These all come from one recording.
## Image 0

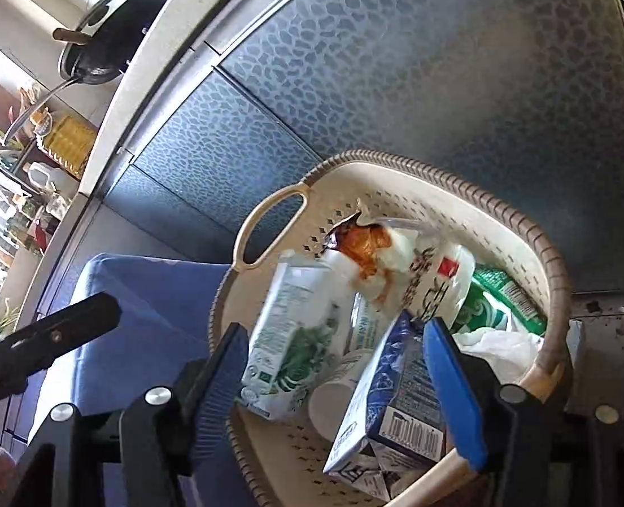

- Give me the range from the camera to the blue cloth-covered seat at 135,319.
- 36.3 cm.
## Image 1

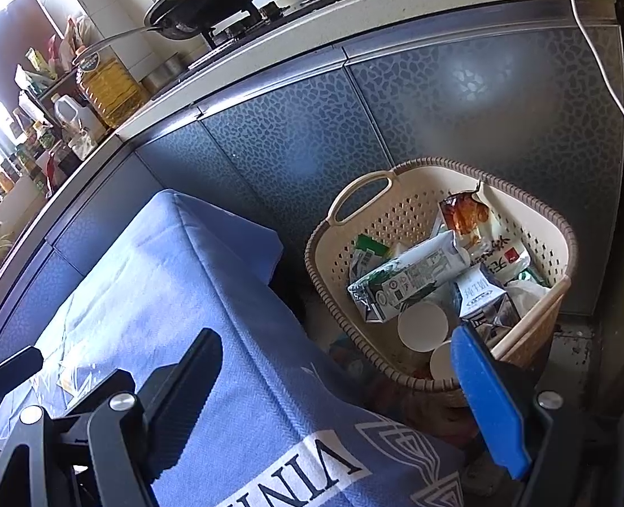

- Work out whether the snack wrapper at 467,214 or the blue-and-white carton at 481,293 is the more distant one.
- The snack wrapper.
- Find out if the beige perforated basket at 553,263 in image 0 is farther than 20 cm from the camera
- No.
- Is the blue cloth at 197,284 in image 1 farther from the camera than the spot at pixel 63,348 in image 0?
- Yes.
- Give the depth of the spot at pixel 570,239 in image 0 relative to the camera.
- 35.9 cm.
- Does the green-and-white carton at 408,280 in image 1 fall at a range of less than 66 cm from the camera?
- Yes.
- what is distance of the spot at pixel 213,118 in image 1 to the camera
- 64.4 cm.
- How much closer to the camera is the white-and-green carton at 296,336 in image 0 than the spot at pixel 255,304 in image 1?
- 7.6 cm.
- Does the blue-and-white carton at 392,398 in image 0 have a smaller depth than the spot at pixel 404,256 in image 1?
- Yes.
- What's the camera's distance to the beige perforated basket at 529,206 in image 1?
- 29.5 cm.
